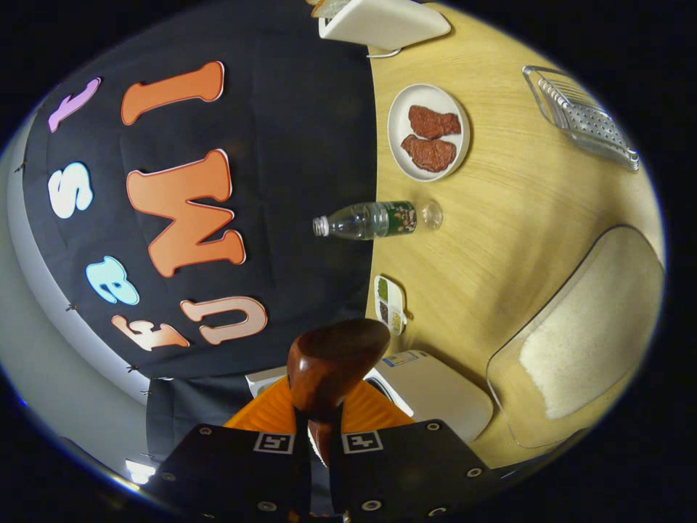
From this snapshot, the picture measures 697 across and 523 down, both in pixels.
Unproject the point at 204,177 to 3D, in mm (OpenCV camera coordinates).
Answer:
(-356, -248, 476)

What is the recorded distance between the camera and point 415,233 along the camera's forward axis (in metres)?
0.480

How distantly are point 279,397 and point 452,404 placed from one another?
30.9 centimetres

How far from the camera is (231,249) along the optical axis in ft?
1.991

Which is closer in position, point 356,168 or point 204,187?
point 204,187

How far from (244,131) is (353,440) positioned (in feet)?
2.062

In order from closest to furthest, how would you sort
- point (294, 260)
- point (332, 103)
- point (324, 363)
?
point (324, 363)
point (332, 103)
point (294, 260)

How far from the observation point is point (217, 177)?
48.9 centimetres

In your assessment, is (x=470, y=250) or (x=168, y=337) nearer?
(x=470, y=250)

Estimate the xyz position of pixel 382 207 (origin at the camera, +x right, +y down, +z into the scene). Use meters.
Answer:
(0.053, -0.092, 0.344)

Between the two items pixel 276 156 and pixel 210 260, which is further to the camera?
pixel 210 260

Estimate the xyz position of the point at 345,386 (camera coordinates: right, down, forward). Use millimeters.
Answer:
(0, 56, 82)

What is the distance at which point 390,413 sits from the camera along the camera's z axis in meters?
0.086

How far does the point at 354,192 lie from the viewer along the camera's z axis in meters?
0.628

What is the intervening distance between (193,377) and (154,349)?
0.232 meters

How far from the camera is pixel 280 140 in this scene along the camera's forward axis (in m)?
0.486

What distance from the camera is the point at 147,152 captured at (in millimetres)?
370

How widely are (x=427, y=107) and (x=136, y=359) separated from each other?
1.352 metres

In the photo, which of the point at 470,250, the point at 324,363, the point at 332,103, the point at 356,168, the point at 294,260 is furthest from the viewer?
the point at 294,260

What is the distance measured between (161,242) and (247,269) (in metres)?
0.291

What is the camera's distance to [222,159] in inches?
18.36

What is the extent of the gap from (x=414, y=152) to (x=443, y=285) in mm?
283

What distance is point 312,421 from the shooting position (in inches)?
3.33
